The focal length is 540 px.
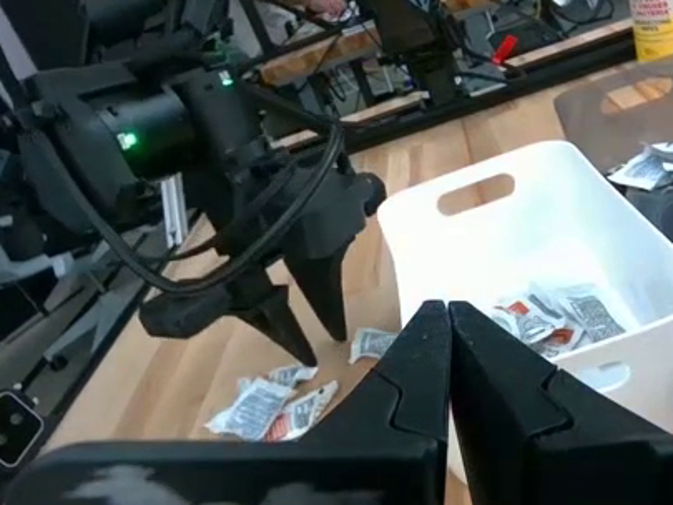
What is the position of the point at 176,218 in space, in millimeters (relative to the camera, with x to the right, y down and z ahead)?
(-202, -45, 727)

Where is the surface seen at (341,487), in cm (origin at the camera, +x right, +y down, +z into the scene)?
(0.0, 1.5, 3.4)

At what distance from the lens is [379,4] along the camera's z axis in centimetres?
60.3

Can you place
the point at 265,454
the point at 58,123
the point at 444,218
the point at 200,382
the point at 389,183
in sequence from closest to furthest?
1. the point at 265,454
2. the point at 58,123
3. the point at 444,218
4. the point at 200,382
5. the point at 389,183

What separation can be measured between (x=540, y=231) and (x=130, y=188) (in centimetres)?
26.7

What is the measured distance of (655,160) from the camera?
35.4 cm

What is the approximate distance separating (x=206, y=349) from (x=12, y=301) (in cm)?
291.4

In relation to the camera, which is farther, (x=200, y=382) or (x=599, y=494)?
(x=200, y=382)

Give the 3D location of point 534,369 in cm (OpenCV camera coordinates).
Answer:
(2.8, 1.7, 7.3)

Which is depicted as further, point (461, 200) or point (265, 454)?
point (461, 200)

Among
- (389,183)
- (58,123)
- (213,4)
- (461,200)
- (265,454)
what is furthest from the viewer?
(389,183)

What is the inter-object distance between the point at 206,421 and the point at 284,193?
0.582 ft

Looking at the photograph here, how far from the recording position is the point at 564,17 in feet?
10.93

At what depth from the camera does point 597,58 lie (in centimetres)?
63.1

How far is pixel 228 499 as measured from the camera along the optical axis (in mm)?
35

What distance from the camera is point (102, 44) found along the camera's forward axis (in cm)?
32.0

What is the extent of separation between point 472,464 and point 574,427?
0.03 meters

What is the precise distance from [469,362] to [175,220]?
686 mm

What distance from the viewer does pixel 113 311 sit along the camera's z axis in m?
2.56

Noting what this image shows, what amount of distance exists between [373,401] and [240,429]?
1.050 feet

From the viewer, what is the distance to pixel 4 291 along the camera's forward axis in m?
2.93

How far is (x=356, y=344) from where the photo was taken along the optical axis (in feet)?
1.25

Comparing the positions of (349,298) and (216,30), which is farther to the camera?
(349,298)
